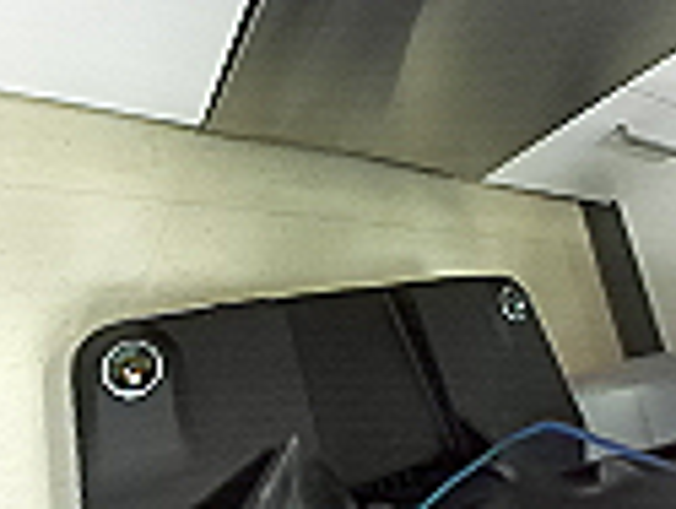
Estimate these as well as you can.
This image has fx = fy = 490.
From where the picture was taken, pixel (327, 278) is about 0.94 m away.
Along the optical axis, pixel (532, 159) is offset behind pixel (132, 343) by 0.57 m.
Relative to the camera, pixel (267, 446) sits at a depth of 0.51 m.
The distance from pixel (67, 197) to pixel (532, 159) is 0.90 m.
